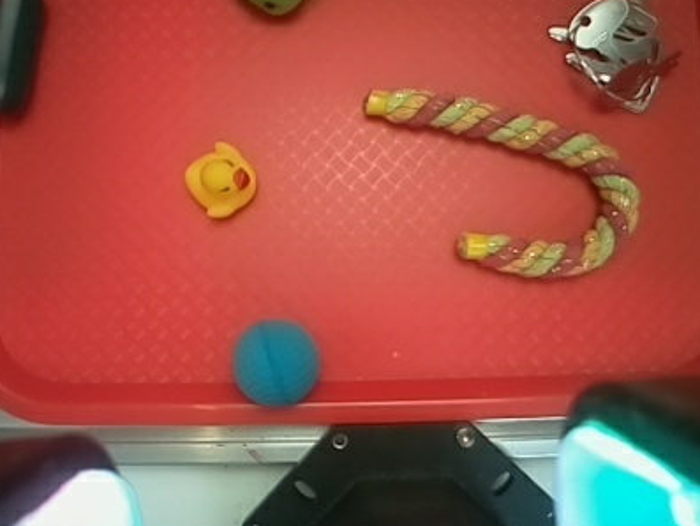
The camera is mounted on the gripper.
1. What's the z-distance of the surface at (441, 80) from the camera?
30.4cm
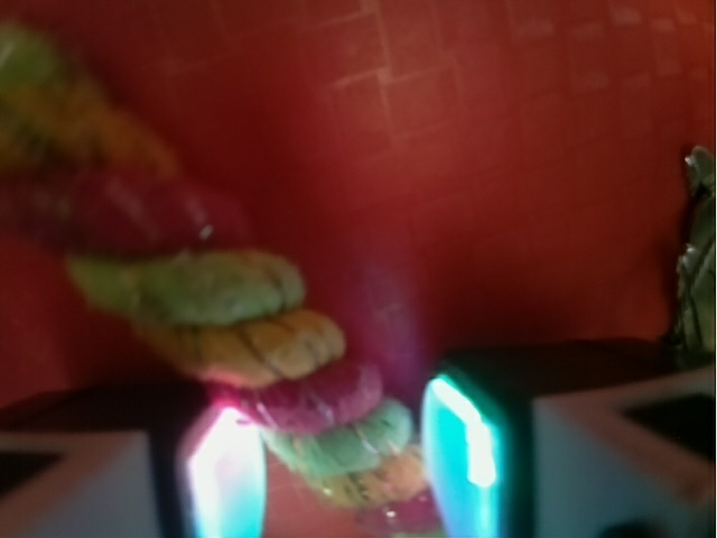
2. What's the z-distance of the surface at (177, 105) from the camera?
4.7cm
